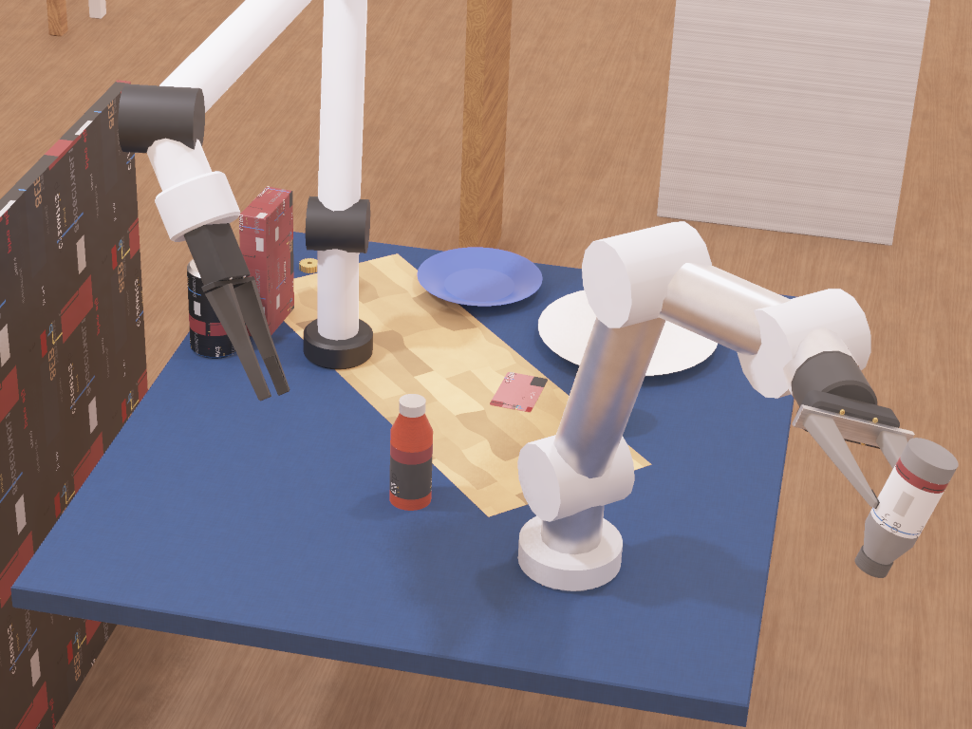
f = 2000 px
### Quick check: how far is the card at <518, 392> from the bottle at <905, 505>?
about 0.93 m

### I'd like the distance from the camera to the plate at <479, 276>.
about 2.79 m

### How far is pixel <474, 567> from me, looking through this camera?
about 2.21 m

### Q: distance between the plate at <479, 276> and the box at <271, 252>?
about 0.34 m

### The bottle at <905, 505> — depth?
about 1.66 m

